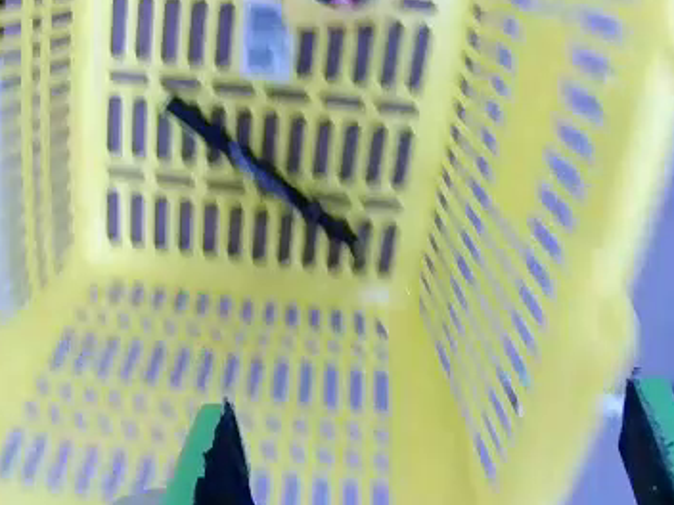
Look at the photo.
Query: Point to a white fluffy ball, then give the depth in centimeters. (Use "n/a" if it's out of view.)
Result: n/a
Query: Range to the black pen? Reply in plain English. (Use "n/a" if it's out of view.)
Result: Approximately 35.1cm.
